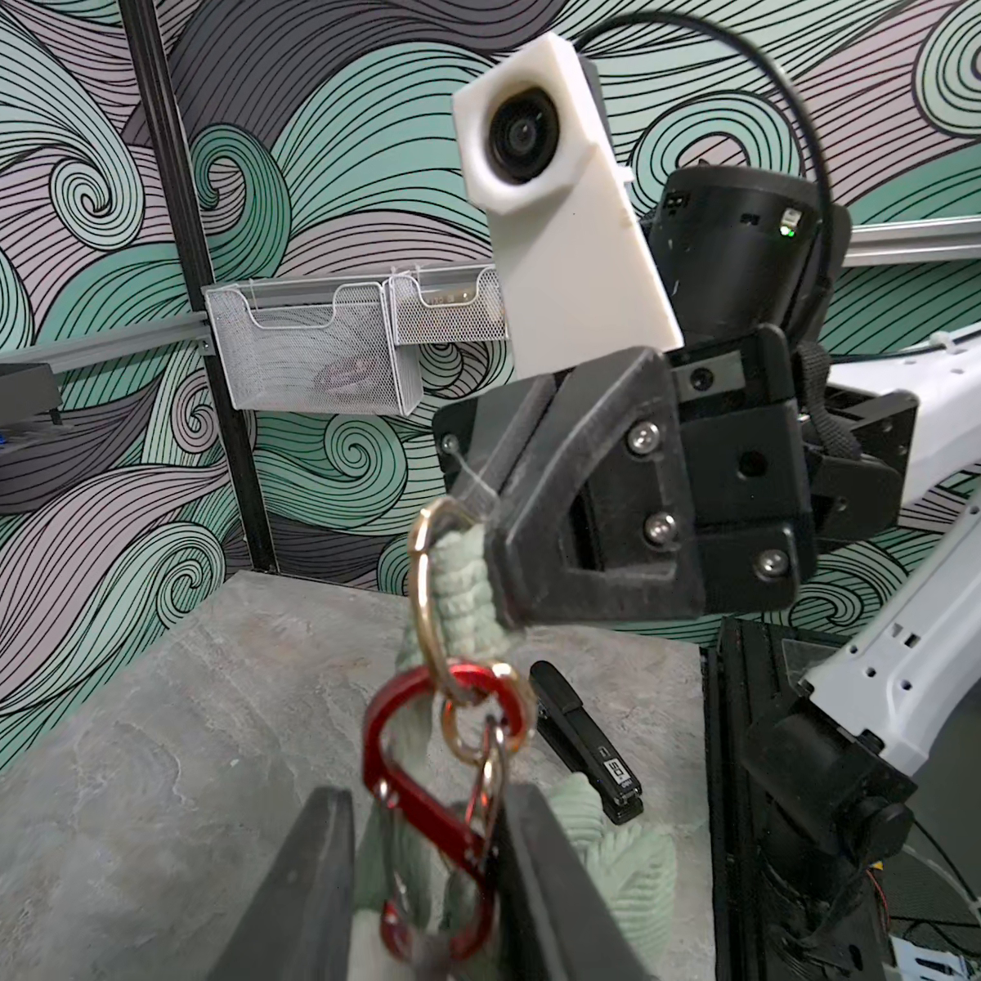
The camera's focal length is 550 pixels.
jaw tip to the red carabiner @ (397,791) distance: 2 cm
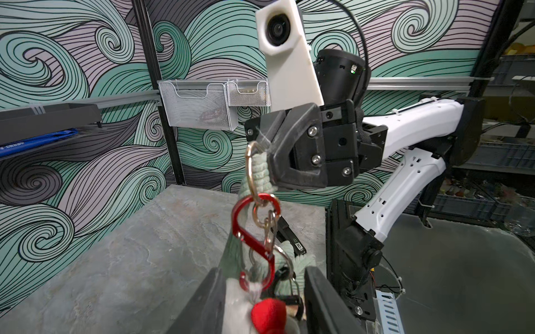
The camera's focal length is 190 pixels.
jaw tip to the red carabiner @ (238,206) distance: 4 cm
